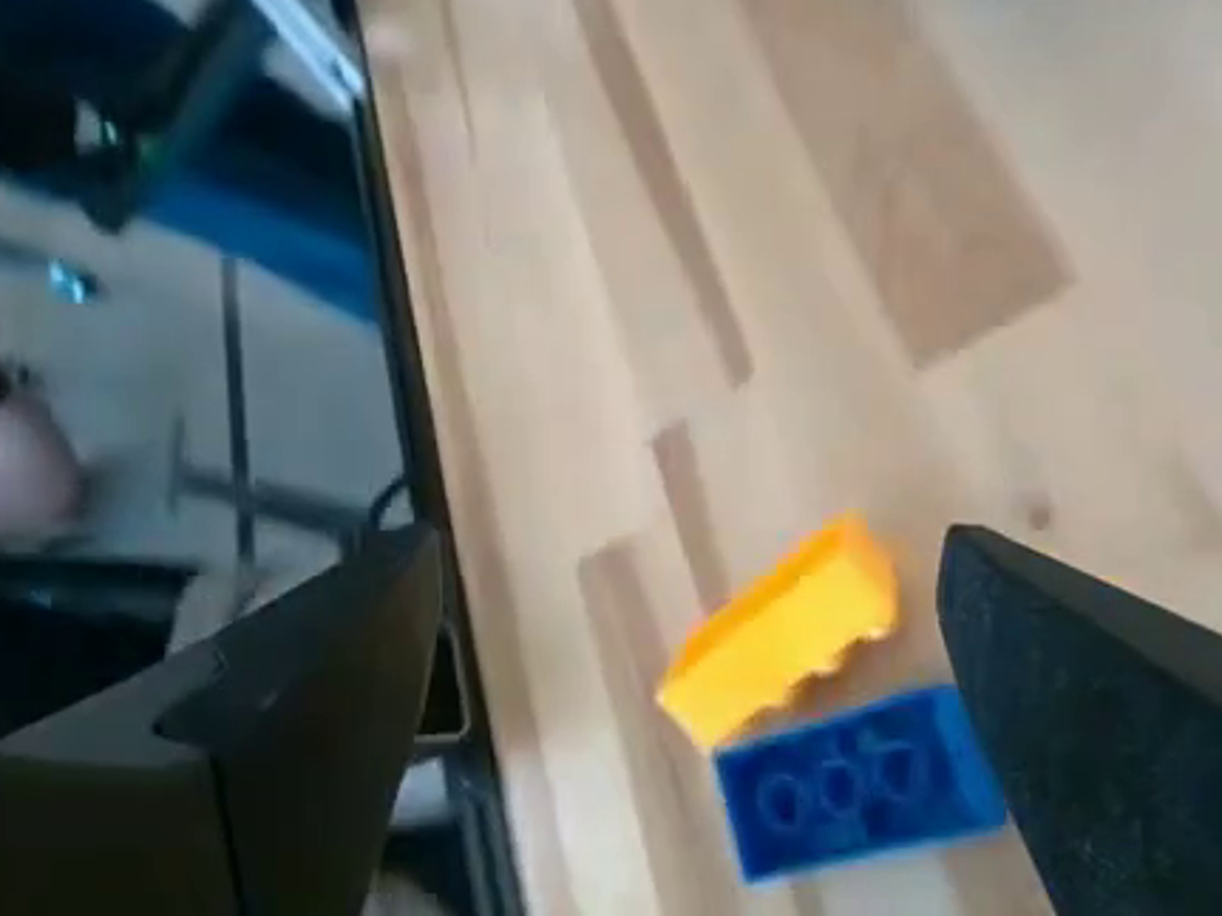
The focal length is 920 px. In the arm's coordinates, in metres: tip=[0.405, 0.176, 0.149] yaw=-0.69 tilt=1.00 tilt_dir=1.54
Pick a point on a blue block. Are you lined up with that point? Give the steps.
Blue block: at (869, 784)
Where the gripper would land if lowered vertically: (1099, 663)
Error right in the image ≈ -0.049 m
Error up in the image ≈ -0.026 m
Image right, in the arm's axes = (cos(yaw), sin(yaw)) = (cos(-0.69), sin(-0.69)) = (0.771, -0.637)
Image up, in the arm's axes = (-sin(yaw), cos(yaw)) = (0.637, 0.771)
Move = error right × image right + error up × image up = -0.049 × (0.771, -0.637) + (-0.026) × (0.637, 0.771) = (-0.054, 0.011) m
New position = tip + move = (0.405, 0.176) + (-0.054, 0.011) = (0.351, 0.187) m
Distance to move = √((-0.054)² + 0.011²) = 0.055 m
Lined up (within 0.02 m)? 0.055 ≥ 0.02, so no
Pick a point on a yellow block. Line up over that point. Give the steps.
Yellow block: at (817, 605)
Where the gripper would land if lowered vertically: (1099, 663)
Error right in the image ≈ -0.053 m
Error up in the image ≈ 0.016 m
Image right, in the arm's axes = (cos(yaw), sin(yaw)) = (cos(-0.69), sin(-0.69)) = (0.771, -0.637)
Image up, in the arm's axes = (-sin(yaw), cos(yaw)) = (0.637, 0.771)
Move = error right × image right + error up × image up = -0.053 × (0.771, -0.637) + 0.016 × (0.637, 0.771) = (-0.031, 0.046) m
New position = tip + move = (0.405, 0.176) + (-0.031, 0.046) = (0.374, 0.222) m
Distance to move = √((-0.031)² + 0.046²) = 0.055 m
Lined up before moving (within 0.02 m)? 0.055 ≥ 0.02, so no
